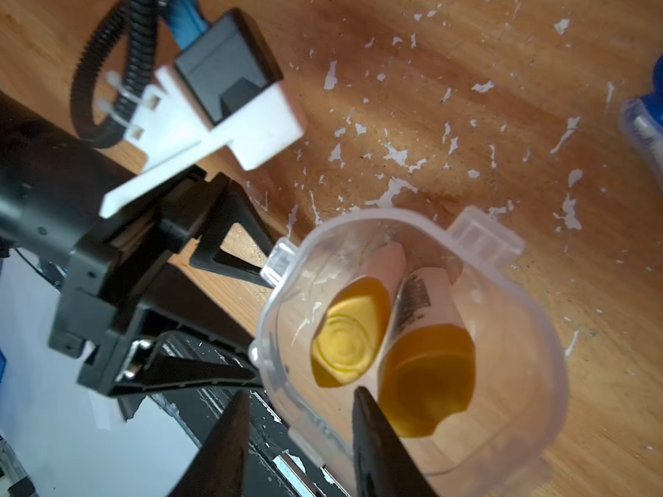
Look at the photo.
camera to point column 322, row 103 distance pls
0.218 metres
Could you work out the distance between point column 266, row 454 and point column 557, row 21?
0.375 metres
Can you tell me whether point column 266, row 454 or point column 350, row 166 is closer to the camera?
point column 350, row 166
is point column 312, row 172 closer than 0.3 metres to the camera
yes
